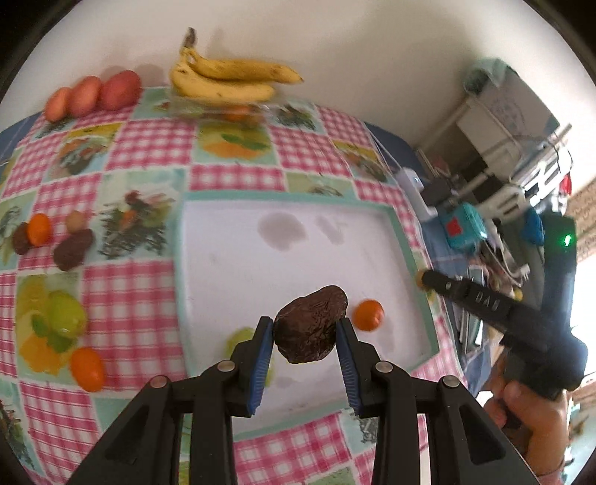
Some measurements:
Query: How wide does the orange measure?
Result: 4cm
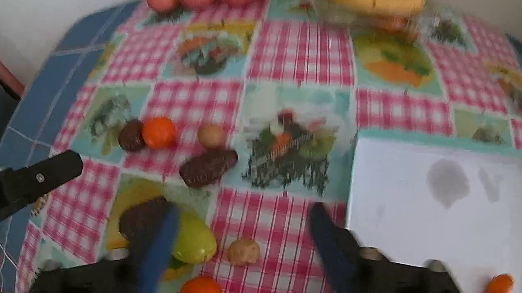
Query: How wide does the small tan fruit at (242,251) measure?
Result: 3cm
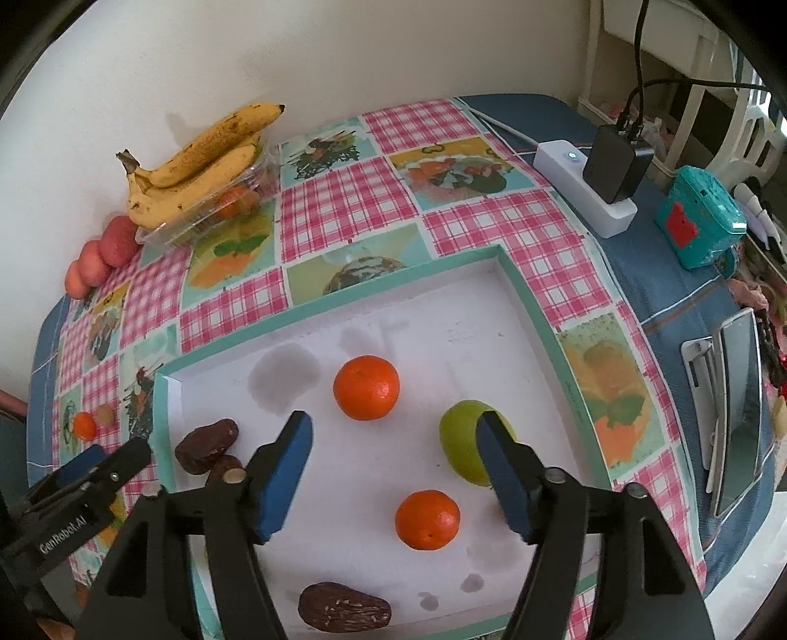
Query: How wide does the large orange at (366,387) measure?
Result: 4cm
